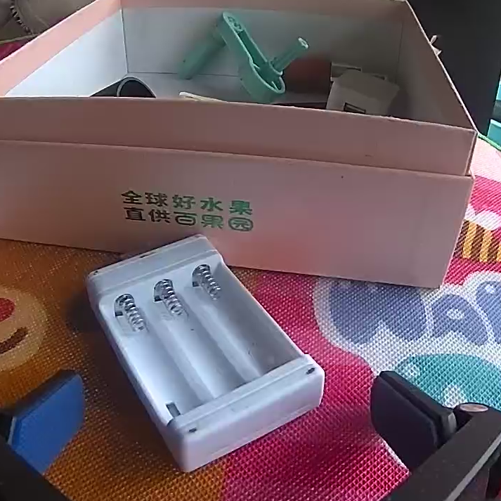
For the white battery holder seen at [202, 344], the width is 5 cm.
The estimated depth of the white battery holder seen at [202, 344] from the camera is 16 cm.
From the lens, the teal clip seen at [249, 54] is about 31 cm away.
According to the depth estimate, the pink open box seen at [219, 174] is 18 cm from the camera.
